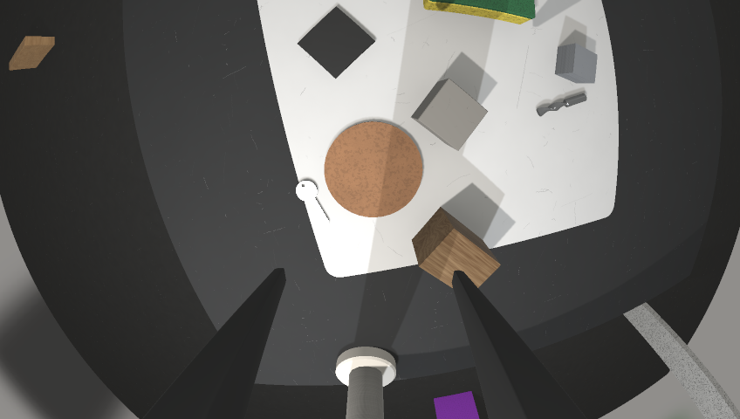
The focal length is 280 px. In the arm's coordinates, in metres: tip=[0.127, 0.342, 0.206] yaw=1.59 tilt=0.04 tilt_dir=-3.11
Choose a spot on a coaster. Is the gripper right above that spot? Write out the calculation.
Coaster: at (373, 169)
Spot straight below the gripper: (370, 165)
Offset right in the picture ≈ 0.002 m
Offset up in the picture ≈ -0.004 m
Picture right, in the arm's axes = (cos(yaw), sin(yaw)) = (cos(1.59), sin(1.59)) = (-0.019, 1.000)
Picture up, in the arm's axes = (-sin(yaw), cos(yaw)) = (-1.000, -0.019)
Move = offset right × picture right + offset up × picture up = 0.002 × (-0.019, 1.000) + (-0.004) × (-1.000, -0.019) = (0.004, 0.002) m
Target = tip + move = (0.127, 0.342) + (0.004, 0.002) = (0.131, 0.344) m
Distance to move = √(0.004² + 0.002²) = 0.004 m
Lined up (within 0.02 m)? 0.004 < 0.02, so yes
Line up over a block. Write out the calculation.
Block: at (452, 250)
Spot straight below the gripper: (370, 165)
Offset right in the picture ≈ 0.075 m
Offset up in the picture ≈ -0.065 m
Picture right, in the arm's axes = (cos(yaw), sin(yaw)) = (cos(1.59), sin(1.59)) = (-0.019, 1.000)
Picture up, in the arm's axes = (-sin(yaw), cos(yaw)) = (-1.000, -0.019)
Move = offset right × picture right + offset up × picture up = 0.075 × (-0.019, 1.000) + (-0.065) × (-1.000, -0.019) = (0.064, 0.076) m
Target = tip + move = (0.127, 0.342) + (0.064, 0.076) = (0.191, 0.418) m
Distance to move = √(0.064² + 0.076²) = 0.099 m
Already lined up (within 0.02 m)? 0.099 ≥ 0.02, so no
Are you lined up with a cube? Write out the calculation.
Cube: at (449, 113)
Spot straight below the gripper: (370, 165)
Offset right in the picture ≈ 0.064 m
Offset up in the picture ≈ 0.054 m
Picture right, in the arm's axes = (cos(yaw), sin(yaw)) = (cos(1.59), sin(1.59)) = (-0.019, 1.000)
Picture up, in the arm's axes = (-sin(yaw), cos(yaw)) = (-1.000, -0.019)
Move = offset right × picture right + offset up × picture up = 0.064 × (-0.019, 1.000) + 0.054 × (-1.000, -0.019) = (-0.055, 0.063) m
Target = tip + move = (0.127, 0.342) + (-0.055, 0.063) = (0.072, 0.405) m
Distance to move = √((-0.055)² + 0.063²) = 0.084 m
Lined up (within 0.02 m)? 0.084 ≥ 0.02, so no
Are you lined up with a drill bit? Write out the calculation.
Drill bit: at (565, 103)
Spot straight below the gripper: (370, 165)
Offset right in the picture ≈ 0.208 m
Offset up in the picture ≈ 0.081 m
Picture right, in the arm's axes = (cos(yaw), sin(yaw)) = (cos(1.59), sin(1.59)) = (-0.019, 1.000)
Picture up, in the arm's axes = (-sin(yaw), cos(yaw)) = (-1.000, -0.019)
Move = offset right × picture right + offset up × picture up = 0.208 × (-0.019, 1.000) + 0.081 × (-1.000, -0.019) = (-0.085, 0.206) m
Target = tip + move = (0.127, 0.342) + (-0.085, 0.206) = (0.042, 0.548) m
Distance to move = √((-0.085)² + 0.206²) = 0.223 m
Lined up (within 0.02 m)? 0.223 ≥ 0.02, so no
